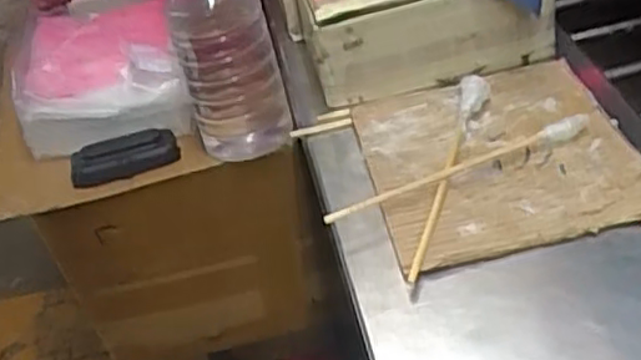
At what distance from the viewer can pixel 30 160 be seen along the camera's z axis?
31.89 inches

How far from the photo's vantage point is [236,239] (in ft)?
2.77

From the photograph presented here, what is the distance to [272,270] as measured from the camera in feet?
2.91

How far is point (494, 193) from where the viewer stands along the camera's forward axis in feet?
1.78

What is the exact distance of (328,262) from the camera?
2.965 ft

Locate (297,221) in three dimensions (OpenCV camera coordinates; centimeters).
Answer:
(-2.5, 4.5, 84.6)

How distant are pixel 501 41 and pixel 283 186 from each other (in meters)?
0.27

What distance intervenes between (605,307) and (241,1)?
425 mm

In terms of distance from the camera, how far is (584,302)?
473mm

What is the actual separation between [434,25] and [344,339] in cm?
53.9

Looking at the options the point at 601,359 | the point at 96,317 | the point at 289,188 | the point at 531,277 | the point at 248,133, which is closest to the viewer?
the point at 601,359

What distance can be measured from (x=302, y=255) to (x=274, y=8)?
281 mm

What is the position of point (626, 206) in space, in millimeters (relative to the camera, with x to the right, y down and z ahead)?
(196, 16, 522)

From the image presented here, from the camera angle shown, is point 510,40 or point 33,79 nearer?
point 510,40

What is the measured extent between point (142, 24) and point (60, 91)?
116 millimetres

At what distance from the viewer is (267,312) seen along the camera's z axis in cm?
91.7

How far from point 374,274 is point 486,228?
7.9 cm

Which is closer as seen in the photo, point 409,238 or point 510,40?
point 409,238

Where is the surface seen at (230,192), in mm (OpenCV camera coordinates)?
(-93, 13, 795)

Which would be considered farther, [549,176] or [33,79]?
[33,79]

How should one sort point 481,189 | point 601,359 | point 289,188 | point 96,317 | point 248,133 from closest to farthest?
point 601,359 < point 481,189 < point 248,133 < point 289,188 < point 96,317

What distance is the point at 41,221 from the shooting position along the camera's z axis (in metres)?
0.78

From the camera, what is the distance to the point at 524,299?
48.3 centimetres
